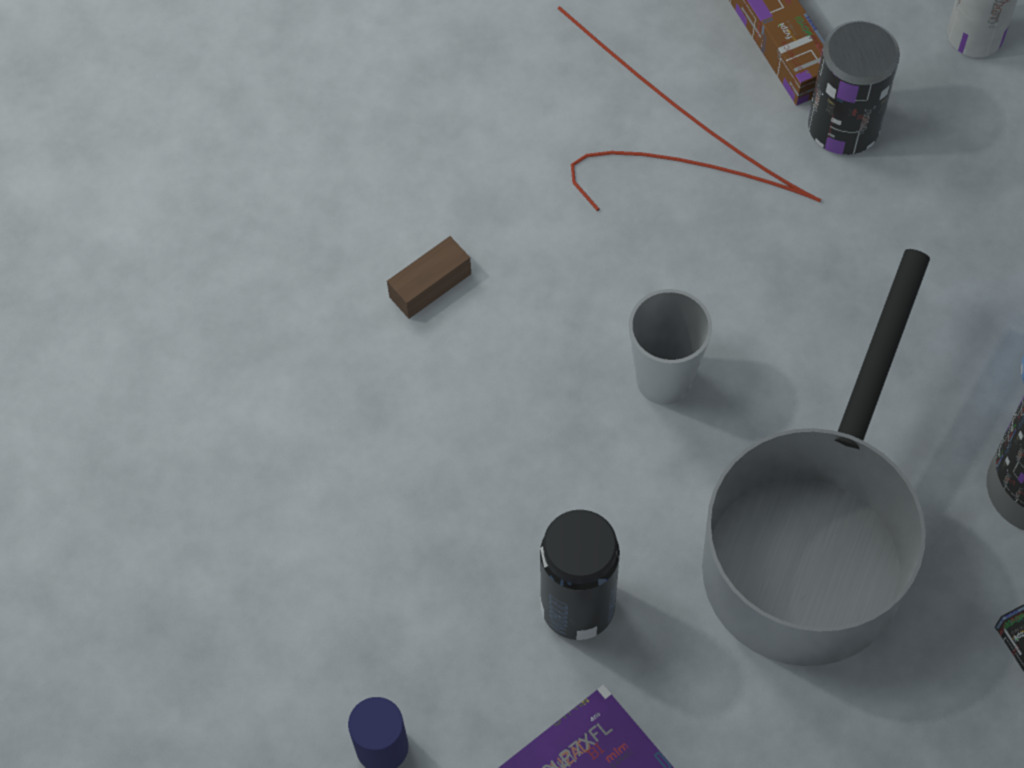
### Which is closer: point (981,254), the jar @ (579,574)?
the jar @ (579,574)

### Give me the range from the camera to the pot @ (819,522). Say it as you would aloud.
one hundred sixty-eight centimetres

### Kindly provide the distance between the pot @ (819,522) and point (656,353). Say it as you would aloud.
twenty centimetres

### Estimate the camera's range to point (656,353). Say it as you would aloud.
one hundred seventy-four centimetres

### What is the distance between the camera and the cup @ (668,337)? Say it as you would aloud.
one hundred seventy-two centimetres

